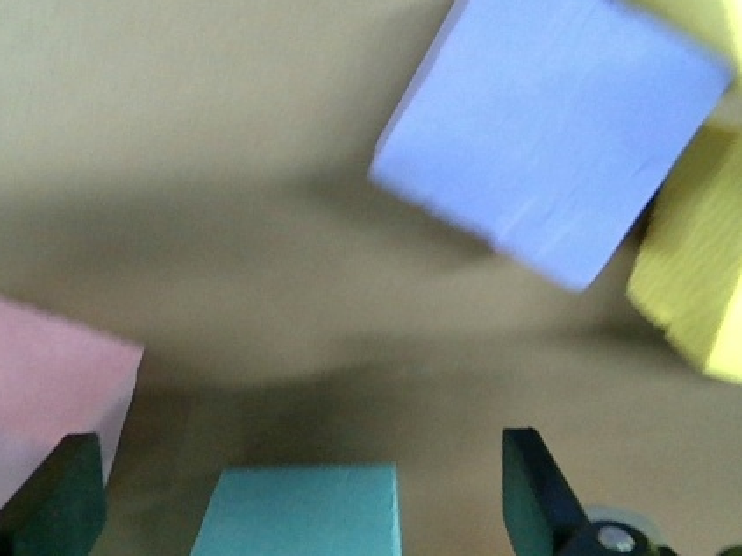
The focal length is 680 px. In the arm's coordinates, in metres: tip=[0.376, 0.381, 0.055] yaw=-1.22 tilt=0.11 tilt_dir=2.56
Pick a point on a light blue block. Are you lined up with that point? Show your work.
Light blue block: pixel (295, 539)
Spot straight below the gripper: (331, 341)
Offset right in the picture ≈ -0.006 m
Offset up in the picture ≈ -0.042 m
Picture right, in the arm's axes = (cos(yaw), sin(yaw)) = (cos(-1.22), sin(-1.22)) = (0.344, -0.939)
Picture up, in the arm's axes = (-sin(yaw), cos(yaw)) = (0.939, 0.344)
Move = offset right × picture right + offset up × picture up = -0.006 × (0.344, -0.939) + (-0.042) × (0.939, 0.344) = (-0.042, -0.009) m
Target = tip + move = (0.376, 0.381) + (-0.042, -0.009) = (0.334, 0.372) m
Length of the move = √((-0.042)² + (-0.009)²) = 0.043 m
Lined up (within 0.02 m)? 0.043 ≥ 0.02, so no
